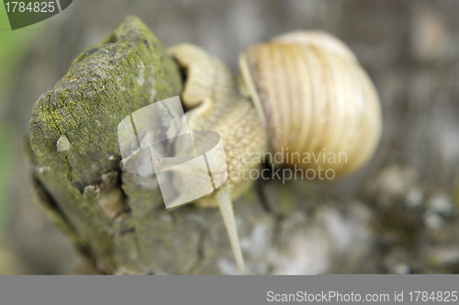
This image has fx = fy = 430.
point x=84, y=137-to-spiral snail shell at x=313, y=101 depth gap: 2.0 centimeters
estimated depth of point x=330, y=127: 10.0 centimeters
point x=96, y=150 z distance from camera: 8.1 centimeters
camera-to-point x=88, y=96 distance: 7.5 centimeters
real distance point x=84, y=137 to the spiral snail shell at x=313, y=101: 5.0 centimeters
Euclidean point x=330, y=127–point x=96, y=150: 5.2 centimeters
